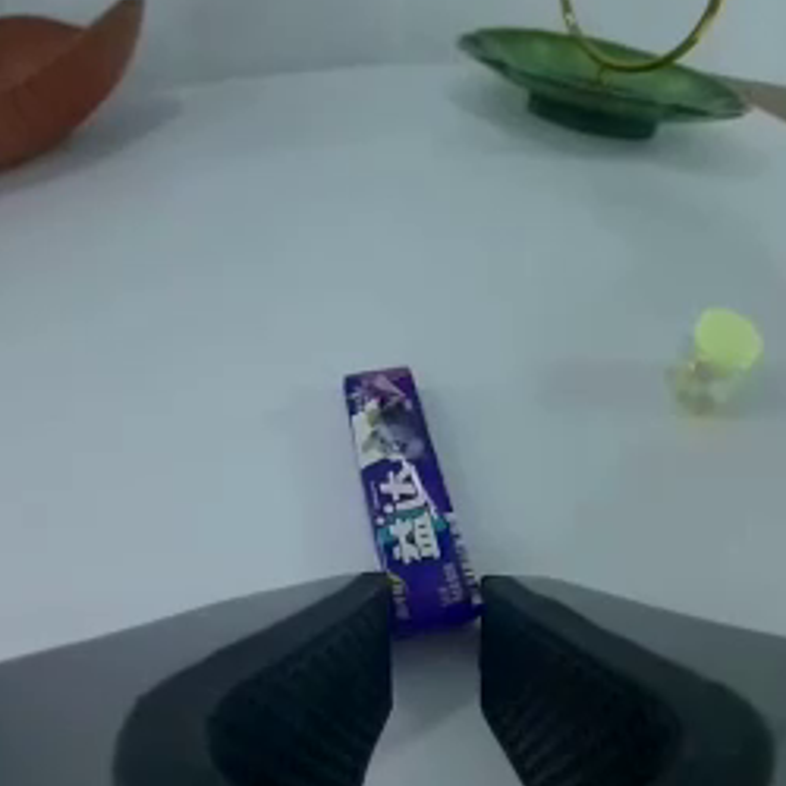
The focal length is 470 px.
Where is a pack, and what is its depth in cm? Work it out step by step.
Pixel: (410, 482)
Edge pixels: (369, 512), (444, 489)
Apparent size = √((444 − 369)² + (512 − 489)²) = 78 px
Actual size ≈ 2.1 cm
Distance from the camera = focal length × actual size ÷ apparent size = 470 × 2.1 ÷ 78 = 12.7 cm
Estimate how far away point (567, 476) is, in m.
0.137
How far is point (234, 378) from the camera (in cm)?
15.5
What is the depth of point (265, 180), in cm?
25.4
